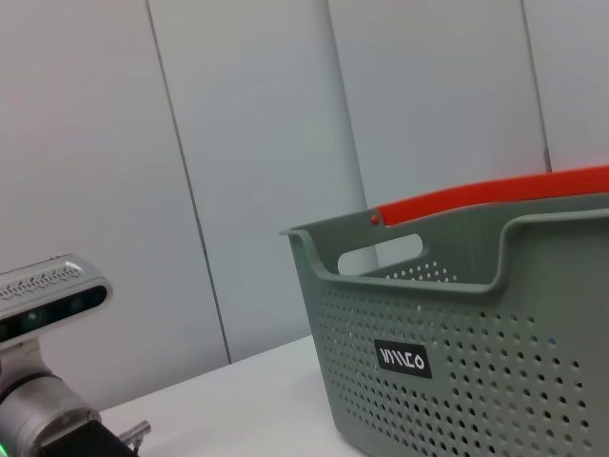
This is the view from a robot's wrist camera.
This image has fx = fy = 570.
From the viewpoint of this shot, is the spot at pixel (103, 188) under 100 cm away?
yes
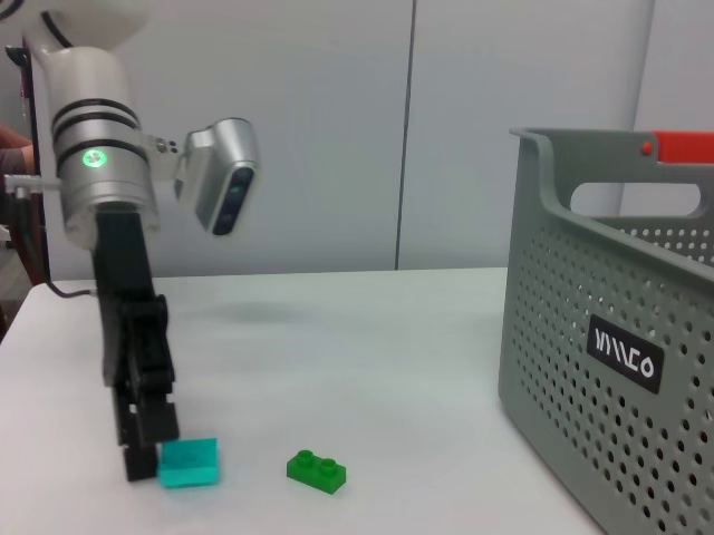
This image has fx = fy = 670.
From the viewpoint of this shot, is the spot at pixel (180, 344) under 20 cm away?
no
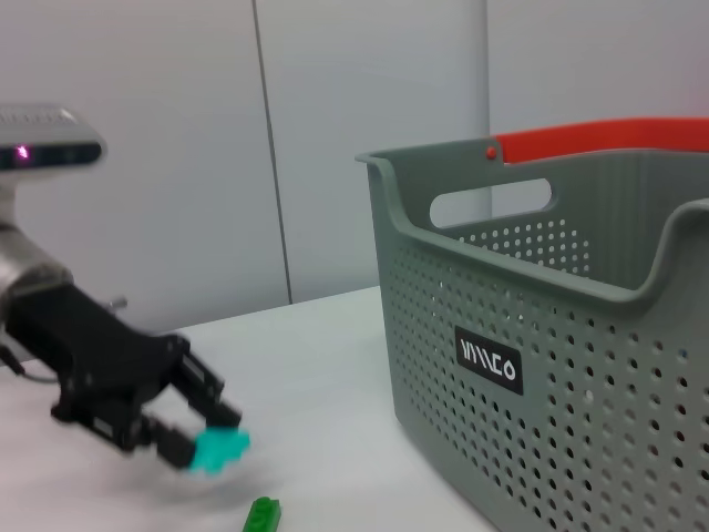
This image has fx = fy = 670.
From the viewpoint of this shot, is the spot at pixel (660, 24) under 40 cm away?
no
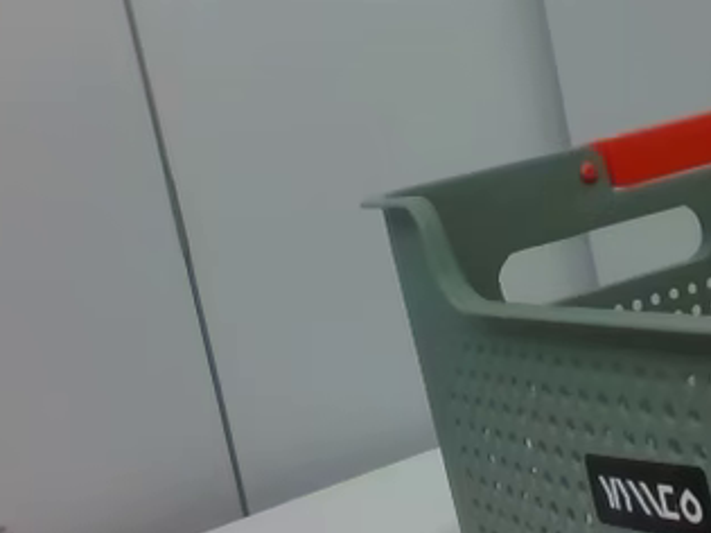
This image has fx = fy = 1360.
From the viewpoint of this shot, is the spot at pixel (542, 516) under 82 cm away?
yes
